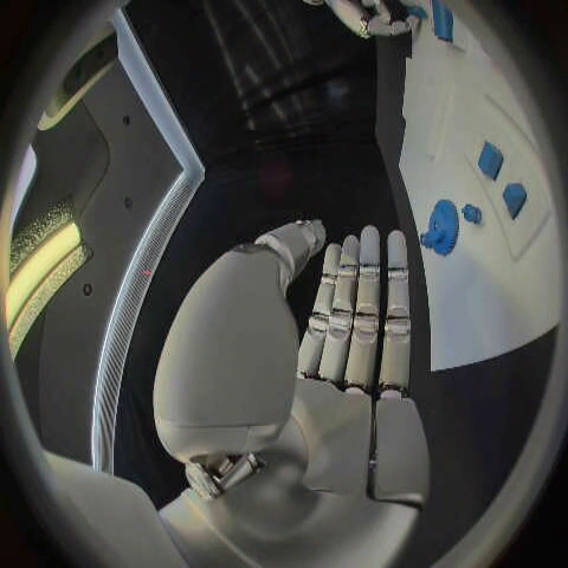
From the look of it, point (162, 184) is 1.19 m from the camera.
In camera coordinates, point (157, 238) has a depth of 1.26 m.
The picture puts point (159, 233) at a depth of 1.26 m.
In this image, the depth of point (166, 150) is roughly 1.10 m.
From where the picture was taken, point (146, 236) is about 1.16 m away.
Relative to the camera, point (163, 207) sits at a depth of 1.25 m.
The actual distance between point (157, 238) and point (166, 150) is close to 0.71 m.
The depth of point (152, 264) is 1.25 m.
